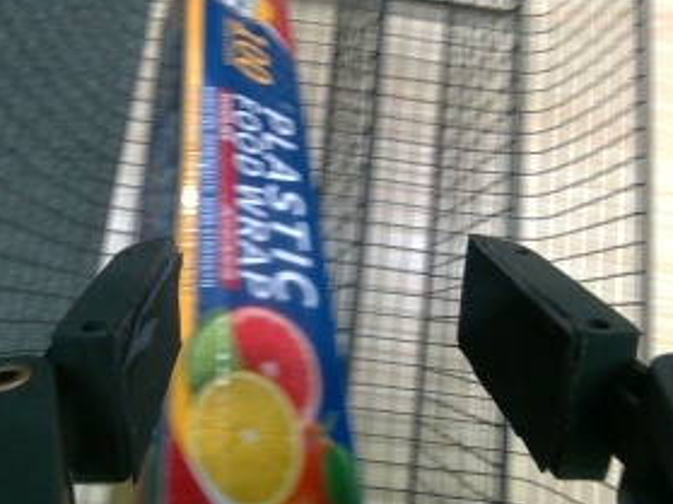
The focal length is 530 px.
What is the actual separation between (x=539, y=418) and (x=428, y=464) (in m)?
0.264

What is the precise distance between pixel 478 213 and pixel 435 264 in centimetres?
4.5

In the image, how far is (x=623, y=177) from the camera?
375 mm

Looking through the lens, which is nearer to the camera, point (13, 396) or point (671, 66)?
point (13, 396)

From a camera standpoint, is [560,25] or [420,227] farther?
[560,25]

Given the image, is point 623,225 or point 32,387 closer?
point 32,387

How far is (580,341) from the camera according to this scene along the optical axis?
7.3 centimetres

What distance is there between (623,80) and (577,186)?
0.285ft

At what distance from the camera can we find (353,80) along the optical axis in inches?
13.73

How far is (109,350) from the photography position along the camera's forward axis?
6.5 centimetres

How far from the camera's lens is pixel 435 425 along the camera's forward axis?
32.7 cm

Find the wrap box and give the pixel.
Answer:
(254,314)

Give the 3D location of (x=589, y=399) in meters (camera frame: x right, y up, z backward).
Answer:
(0.033, -0.020, -0.075)

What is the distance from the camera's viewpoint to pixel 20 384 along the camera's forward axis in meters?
0.060

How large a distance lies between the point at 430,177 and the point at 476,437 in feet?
0.536

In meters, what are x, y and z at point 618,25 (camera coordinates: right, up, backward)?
(0.197, 0.160, -0.391)

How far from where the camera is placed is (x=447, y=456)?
0.326m

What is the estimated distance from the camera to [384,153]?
0.347m
